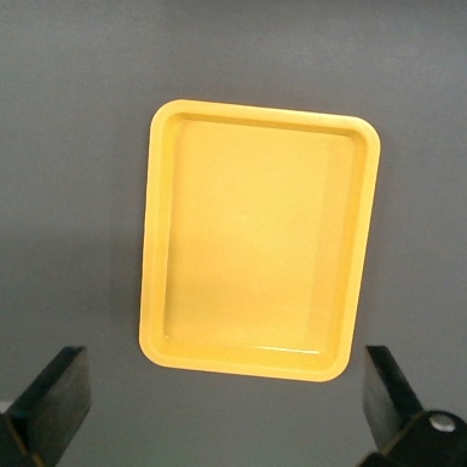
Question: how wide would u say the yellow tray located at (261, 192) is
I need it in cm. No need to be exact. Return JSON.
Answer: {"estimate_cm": 26}

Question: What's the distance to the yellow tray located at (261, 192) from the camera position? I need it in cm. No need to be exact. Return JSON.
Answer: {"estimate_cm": 57}

